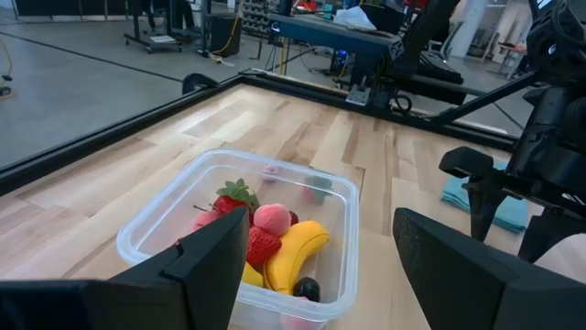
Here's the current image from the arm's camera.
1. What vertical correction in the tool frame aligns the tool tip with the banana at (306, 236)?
11.6 cm down
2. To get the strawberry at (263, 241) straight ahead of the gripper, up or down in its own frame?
down
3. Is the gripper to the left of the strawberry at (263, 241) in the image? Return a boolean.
false
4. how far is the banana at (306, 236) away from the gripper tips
20.3 cm
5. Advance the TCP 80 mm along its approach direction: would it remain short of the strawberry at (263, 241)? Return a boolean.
true
